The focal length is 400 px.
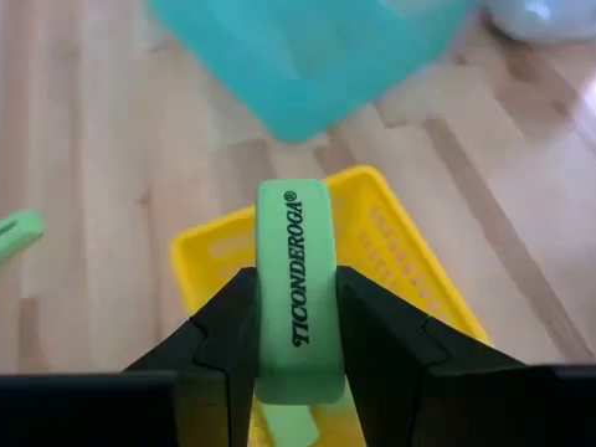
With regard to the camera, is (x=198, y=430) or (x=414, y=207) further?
(x=414, y=207)

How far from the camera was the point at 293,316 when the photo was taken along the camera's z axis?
96 mm

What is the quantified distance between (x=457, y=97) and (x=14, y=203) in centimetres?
33.5

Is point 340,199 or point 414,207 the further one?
point 414,207

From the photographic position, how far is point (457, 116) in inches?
12.03

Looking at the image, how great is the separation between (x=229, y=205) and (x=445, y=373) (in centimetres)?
22.4

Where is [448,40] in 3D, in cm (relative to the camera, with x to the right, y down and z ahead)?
(11.7, -14.3, 32.3)

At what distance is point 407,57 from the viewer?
299mm

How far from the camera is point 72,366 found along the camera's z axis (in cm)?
21.9

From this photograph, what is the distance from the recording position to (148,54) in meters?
0.34

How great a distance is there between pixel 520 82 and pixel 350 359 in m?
0.31

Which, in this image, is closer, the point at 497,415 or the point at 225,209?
the point at 497,415

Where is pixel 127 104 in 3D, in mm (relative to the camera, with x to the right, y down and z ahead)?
(-137, -95, 314)

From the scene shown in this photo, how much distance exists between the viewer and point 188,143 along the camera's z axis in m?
0.29

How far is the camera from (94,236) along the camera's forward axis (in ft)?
0.85

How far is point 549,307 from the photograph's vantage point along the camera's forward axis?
0.779 ft
